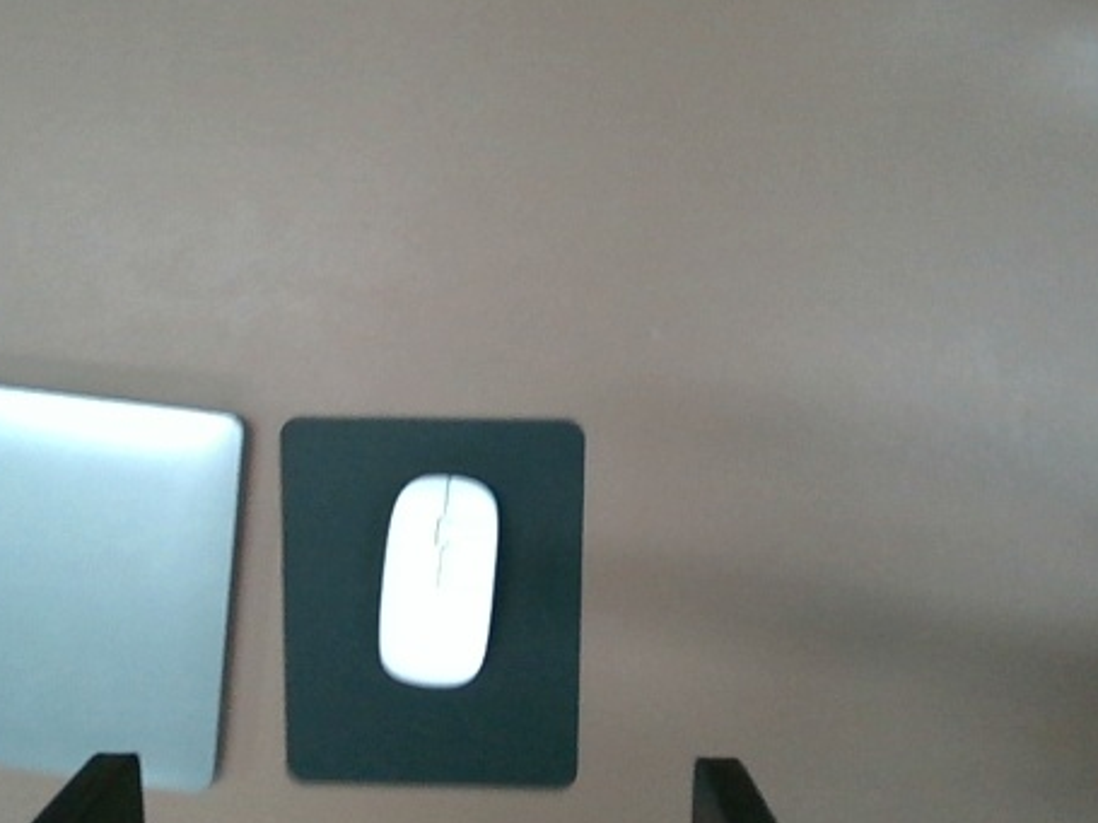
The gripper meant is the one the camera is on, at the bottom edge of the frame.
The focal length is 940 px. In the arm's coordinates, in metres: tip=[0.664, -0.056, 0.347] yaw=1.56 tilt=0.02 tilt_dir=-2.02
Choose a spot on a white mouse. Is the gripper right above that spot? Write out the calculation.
White mouse: at (445, 532)
Where the gripper would land: (466, 519)
Error right in the picture ≈ -0.012 m
Error up in the picture ≈ -0.007 m
Picture right, in the arm's axes = (cos(yaw), sin(yaw)) = (cos(1.56), sin(1.56)) = (0.011, 1.000)
Picture up, in the arm's axes = (-sin(yaw), cos(yaw)) = (-1.000, 0.011)
Move = error right · picture right + error up · picture up = -0.012 · (0.011, 1.000) + (-0.007) · (-1.000, 0.011) = (0.007, -0.012) m
New position = tip + move = (0.664, -0.056) + (0.007, -0.012) = (0.671, -0.068) m
Length of the move = √(0.007² + (-0.012)²) = 0.014 m
Lined up (within 0.02 m)? 0.014 < 0.02, so yes
